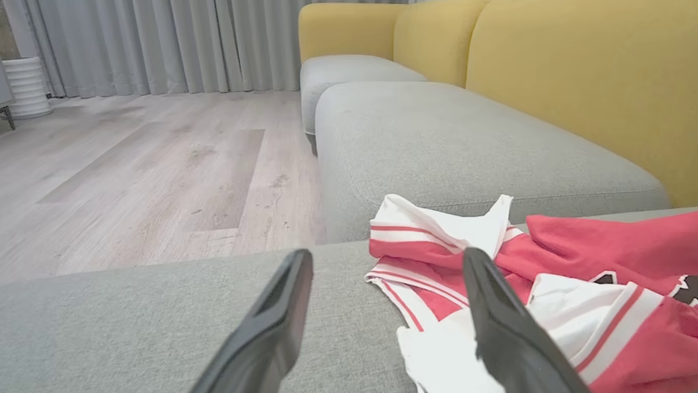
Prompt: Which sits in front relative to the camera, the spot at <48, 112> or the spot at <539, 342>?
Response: The spot at <539, 342>.

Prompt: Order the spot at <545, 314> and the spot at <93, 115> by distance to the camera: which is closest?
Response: The spot at <545, 314>.

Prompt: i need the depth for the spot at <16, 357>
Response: 0.8 feet.

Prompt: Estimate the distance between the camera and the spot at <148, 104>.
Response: 9.8 feet.

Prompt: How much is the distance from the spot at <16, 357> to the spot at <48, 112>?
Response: 10.3 feet.

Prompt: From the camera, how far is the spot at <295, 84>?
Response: 11.4 feet.

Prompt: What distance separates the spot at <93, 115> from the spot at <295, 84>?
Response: 5.0 feet.

